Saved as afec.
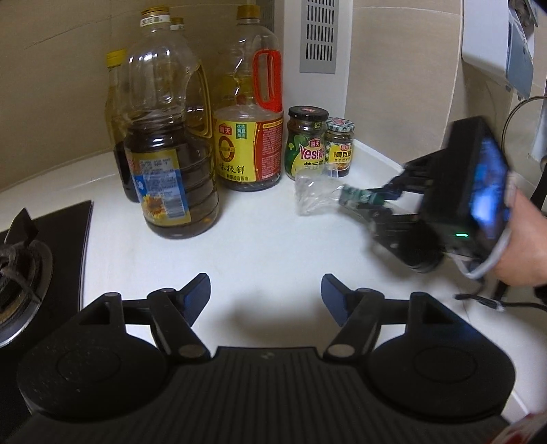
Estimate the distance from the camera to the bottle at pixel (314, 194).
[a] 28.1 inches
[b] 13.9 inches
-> b
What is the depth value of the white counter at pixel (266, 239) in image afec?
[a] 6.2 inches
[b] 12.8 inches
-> b
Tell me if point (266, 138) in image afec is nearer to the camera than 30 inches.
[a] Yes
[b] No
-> a
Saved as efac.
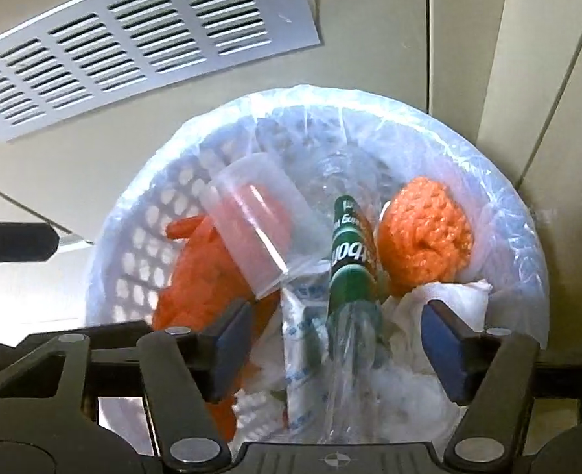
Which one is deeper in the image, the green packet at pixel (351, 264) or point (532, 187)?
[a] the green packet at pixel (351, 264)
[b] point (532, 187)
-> b
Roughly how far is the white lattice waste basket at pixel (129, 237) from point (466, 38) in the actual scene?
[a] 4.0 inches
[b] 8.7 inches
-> b
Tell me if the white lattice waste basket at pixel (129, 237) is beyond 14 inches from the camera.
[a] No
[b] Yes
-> a
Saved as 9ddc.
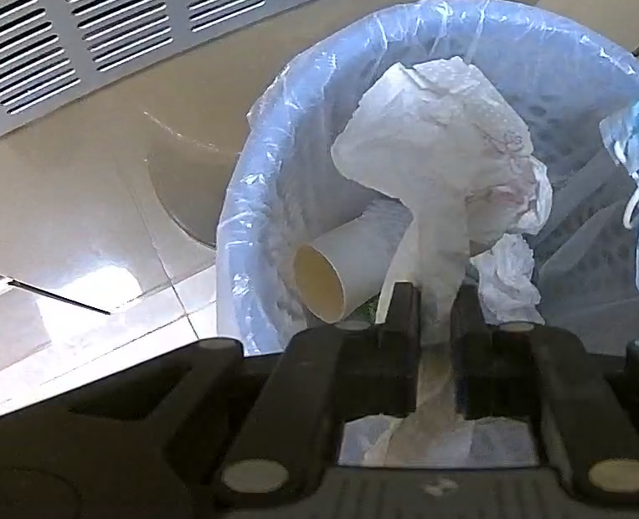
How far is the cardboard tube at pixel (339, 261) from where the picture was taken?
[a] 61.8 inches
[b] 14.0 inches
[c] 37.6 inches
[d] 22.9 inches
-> b
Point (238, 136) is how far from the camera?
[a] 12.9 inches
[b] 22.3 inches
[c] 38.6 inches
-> a
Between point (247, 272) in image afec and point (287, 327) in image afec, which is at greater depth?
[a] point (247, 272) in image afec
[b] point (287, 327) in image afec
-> a
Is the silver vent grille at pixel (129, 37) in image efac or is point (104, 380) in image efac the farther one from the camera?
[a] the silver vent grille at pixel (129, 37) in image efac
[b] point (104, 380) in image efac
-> a
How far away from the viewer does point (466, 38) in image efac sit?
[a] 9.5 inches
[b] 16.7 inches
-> a
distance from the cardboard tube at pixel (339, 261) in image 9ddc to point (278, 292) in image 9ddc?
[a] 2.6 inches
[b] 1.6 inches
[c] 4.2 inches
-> c
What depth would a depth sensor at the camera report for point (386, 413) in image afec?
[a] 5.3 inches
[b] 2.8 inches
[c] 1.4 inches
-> c
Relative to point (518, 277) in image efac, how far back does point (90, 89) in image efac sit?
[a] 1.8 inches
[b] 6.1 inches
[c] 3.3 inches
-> a
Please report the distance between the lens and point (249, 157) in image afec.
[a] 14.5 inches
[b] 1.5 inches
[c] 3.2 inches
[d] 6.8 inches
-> a
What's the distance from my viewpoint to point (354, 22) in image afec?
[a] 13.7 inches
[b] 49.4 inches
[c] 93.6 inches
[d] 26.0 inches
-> a
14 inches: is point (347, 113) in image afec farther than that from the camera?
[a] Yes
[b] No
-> a
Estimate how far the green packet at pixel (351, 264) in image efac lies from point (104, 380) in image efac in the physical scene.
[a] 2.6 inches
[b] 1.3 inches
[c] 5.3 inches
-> c
